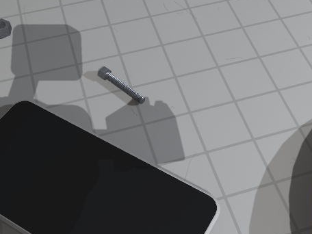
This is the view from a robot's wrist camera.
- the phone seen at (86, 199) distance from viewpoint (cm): 25.4
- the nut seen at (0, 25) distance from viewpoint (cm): 34.2
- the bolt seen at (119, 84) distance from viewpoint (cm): 30.4
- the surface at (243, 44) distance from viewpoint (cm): 33.1
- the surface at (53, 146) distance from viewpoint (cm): 27.5
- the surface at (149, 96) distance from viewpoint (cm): 30.5
